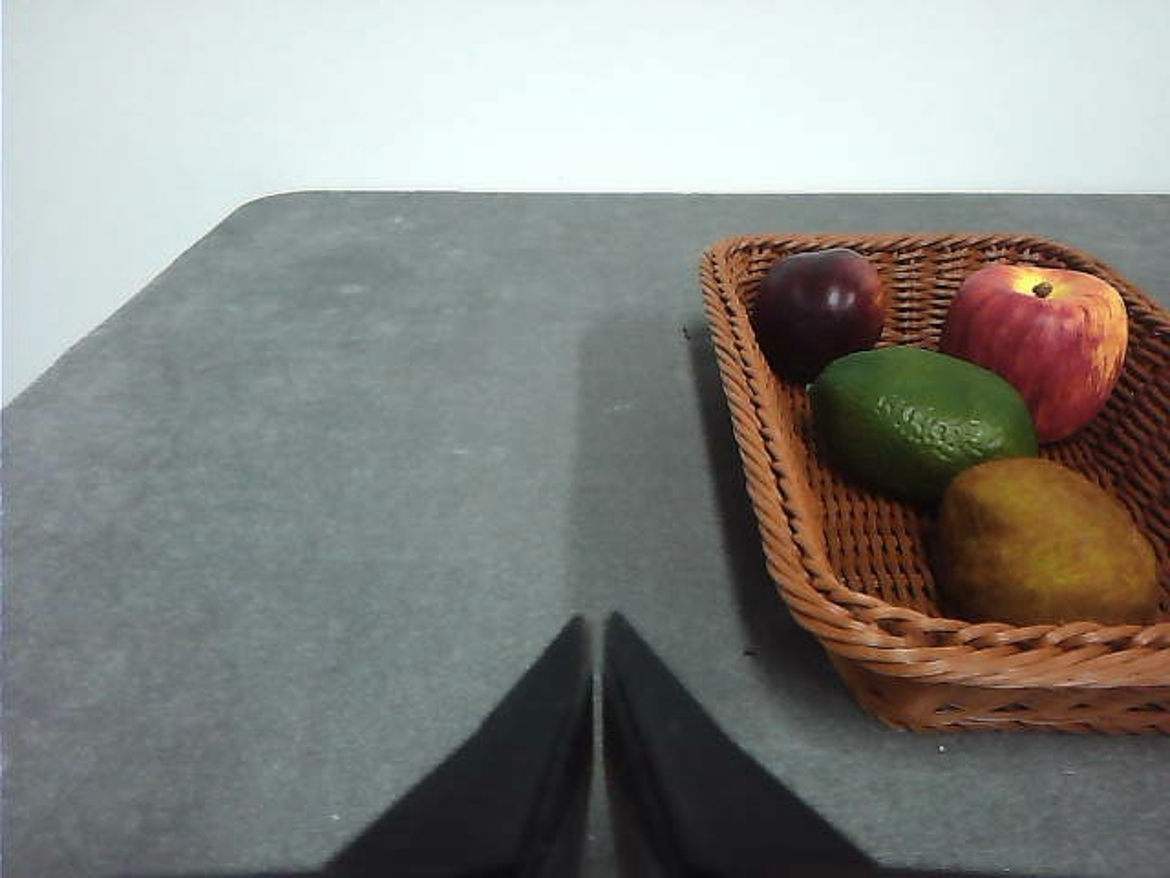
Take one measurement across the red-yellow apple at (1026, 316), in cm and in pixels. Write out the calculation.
Actual span ≈ 7.2 cm
Edges: (976, 270), (1108, 393)
Apparent span = √((1108 − 976)² + (393 − 270)²) = 180 px
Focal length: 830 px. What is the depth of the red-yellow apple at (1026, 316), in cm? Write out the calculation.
Distance from the camera = focal length × actual span / apparent span = 830 × 7.2 / 180 = 33.2 cm
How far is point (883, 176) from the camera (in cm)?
71.0
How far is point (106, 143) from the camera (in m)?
0.669
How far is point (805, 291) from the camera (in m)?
0.377
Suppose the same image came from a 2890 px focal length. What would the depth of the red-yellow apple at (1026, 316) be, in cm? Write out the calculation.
Distance from the camera = focal length × actual span / apparent span = 2890 × 7.2 / 180 = 115.6 cm
